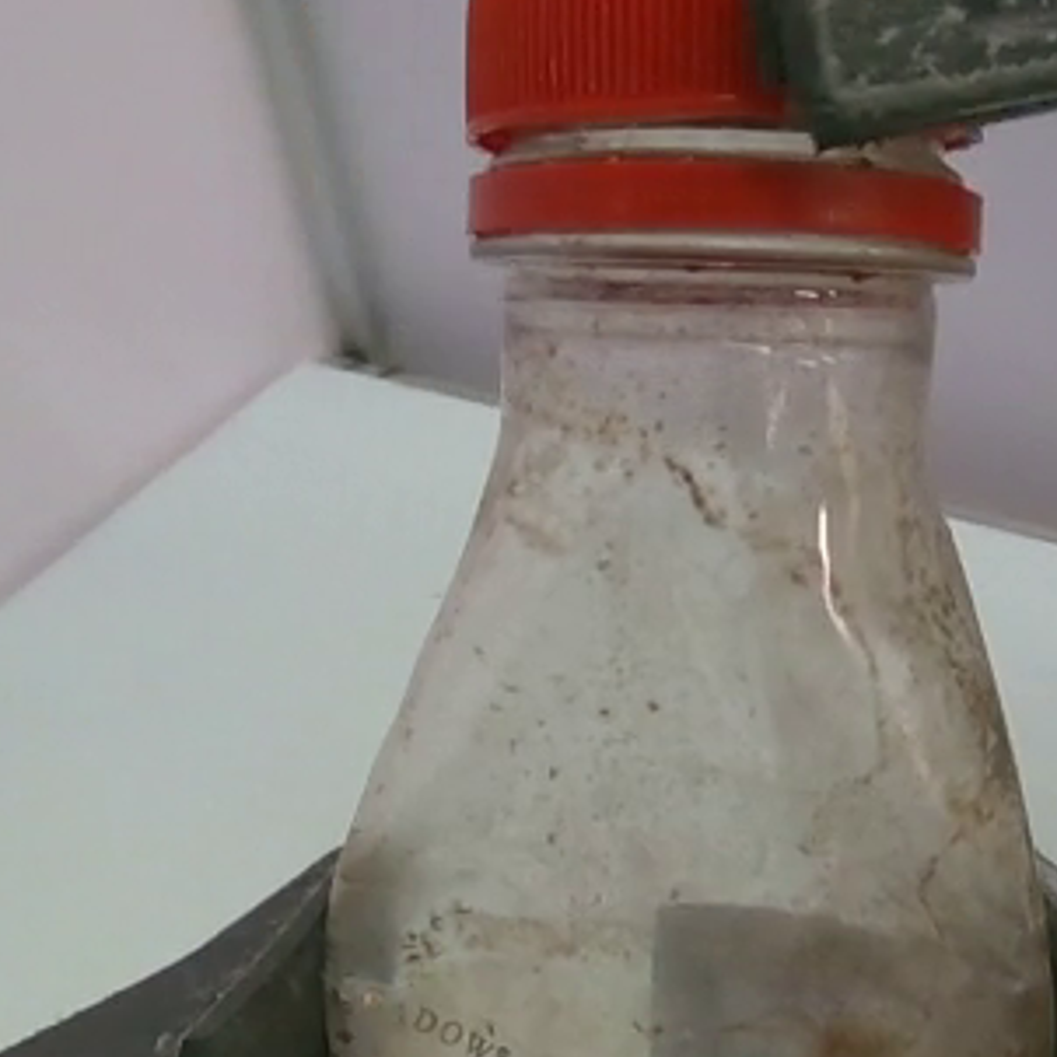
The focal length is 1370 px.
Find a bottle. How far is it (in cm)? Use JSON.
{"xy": [687, 971], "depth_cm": 10.6}
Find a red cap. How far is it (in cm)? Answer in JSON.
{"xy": [603, 26], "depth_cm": 9.7}
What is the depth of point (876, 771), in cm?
10.8
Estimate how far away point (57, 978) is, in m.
0.601
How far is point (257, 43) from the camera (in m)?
0.845
